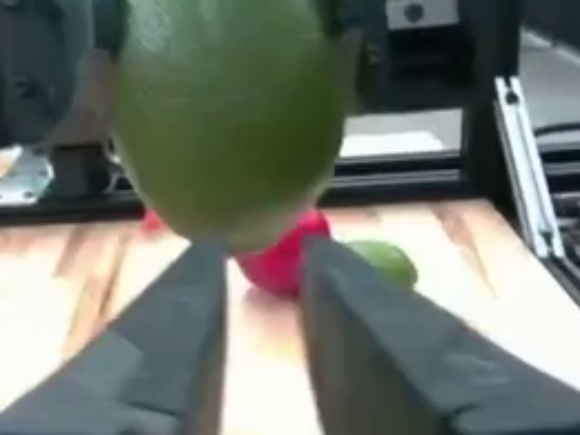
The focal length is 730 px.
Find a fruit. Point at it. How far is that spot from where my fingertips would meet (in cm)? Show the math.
Where the fingertips would meet: at (265, 264), depth ≈ 11.0 cm
Fruit: at (233, 74), depth ≈ 13.7 cm
Forward = object depth − fingertip depth = 13.7 − 11.0 = 2.7 cm
Right of the fingertips ≈ -0.3 cm
Down from the fingertips ≈ -3.1 cm
Straight-line distance = √(forward² + right² + down²) = √(2.7² + (-0.3)² + (-3.1)²) = 4.1 cm
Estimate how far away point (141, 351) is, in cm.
6.9
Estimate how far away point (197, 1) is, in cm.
13.8
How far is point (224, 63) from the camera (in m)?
0.137
